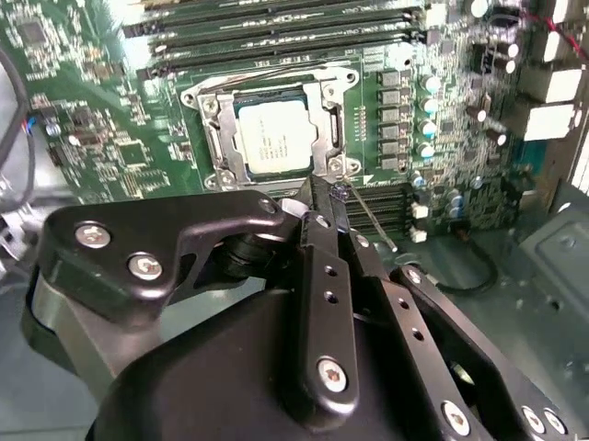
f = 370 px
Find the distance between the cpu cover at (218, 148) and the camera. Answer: 22.2 centimetres
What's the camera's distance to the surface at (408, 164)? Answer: 23.7 centimetres
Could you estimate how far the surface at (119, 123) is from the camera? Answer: 22.0 centimetres
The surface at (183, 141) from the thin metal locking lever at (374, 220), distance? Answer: 13.8 centimetres
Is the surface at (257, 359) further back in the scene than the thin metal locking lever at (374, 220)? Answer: Nope
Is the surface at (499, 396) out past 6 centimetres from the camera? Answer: Yep
